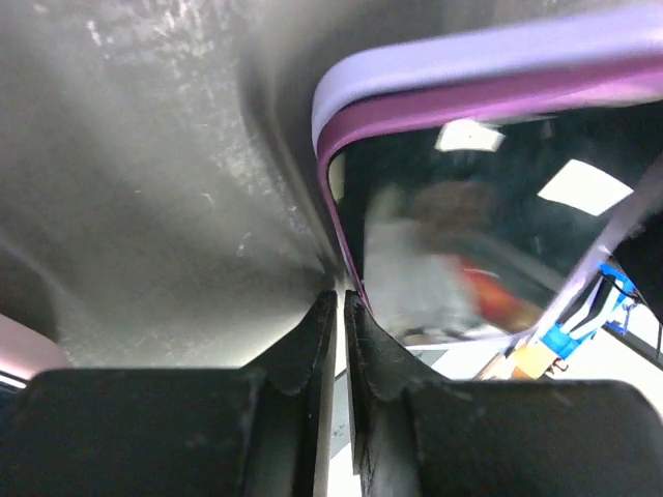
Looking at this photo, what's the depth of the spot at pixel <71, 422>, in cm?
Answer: 3.2 cm
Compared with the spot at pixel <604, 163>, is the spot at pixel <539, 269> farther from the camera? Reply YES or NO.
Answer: YES
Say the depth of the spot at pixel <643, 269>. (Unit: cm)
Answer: 15.9 cm
